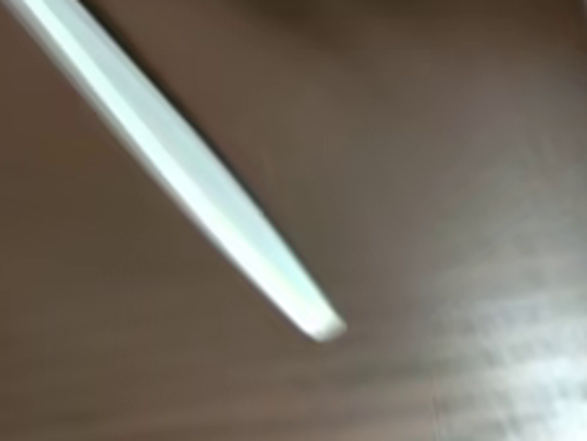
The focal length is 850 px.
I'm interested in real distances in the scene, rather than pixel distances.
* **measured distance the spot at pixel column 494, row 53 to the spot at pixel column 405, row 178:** 1.2 inches
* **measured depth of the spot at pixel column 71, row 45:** 7.0 inches
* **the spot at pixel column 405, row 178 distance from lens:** 6.8 inches
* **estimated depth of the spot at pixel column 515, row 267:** 6.8 inches
